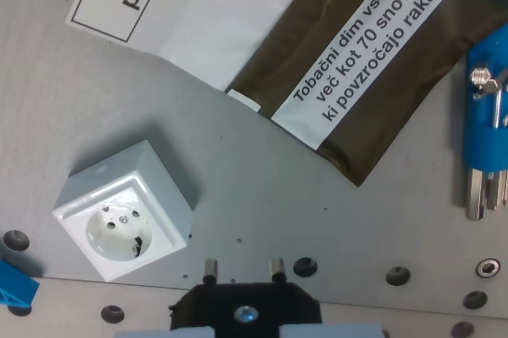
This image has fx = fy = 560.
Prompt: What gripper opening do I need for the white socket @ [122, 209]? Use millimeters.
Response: Looks like 75 millimetres.

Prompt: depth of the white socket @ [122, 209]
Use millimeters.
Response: I'd say 354 millimetres.

